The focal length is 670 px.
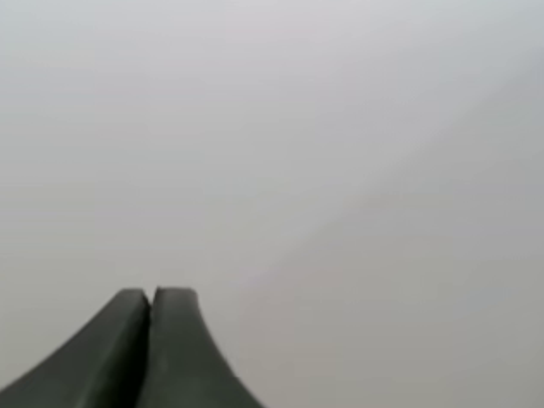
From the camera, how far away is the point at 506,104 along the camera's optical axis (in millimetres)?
554

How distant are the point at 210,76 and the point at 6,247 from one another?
208mm

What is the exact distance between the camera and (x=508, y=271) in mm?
567

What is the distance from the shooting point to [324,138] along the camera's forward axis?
0.535m

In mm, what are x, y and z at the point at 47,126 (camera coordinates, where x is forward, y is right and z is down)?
(506, -175, -60)

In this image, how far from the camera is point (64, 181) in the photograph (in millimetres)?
512

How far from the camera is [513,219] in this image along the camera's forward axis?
0.564 m

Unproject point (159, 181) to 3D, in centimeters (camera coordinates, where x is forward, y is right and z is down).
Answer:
(52.1, -8.9, -1.8)

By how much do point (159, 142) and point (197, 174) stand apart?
0.129 ft

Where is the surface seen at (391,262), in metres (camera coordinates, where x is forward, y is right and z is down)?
(0.552, 0.095, 0.046)

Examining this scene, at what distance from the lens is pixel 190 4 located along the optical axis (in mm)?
509

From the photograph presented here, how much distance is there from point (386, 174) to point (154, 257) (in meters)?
0.197

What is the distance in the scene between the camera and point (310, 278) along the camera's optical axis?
544mm

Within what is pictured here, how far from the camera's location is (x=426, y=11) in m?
0.537

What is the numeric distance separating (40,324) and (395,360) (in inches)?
11.16

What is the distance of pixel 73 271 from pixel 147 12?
21.0cm

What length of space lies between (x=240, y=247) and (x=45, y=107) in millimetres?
187

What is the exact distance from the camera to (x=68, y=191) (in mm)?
513
